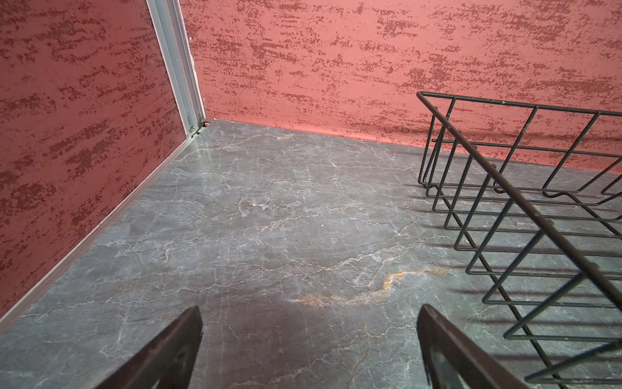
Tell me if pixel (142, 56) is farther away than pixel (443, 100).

No.

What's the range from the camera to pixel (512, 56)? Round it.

The camera is 34 centimetres from pixel (512, 56).

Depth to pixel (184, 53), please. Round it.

It's about 38 centimetres away.

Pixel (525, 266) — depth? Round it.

It's 24 centimetres away.

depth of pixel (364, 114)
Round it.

42 centimetres or so.

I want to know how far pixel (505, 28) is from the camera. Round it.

Depth: 32 centimetres.

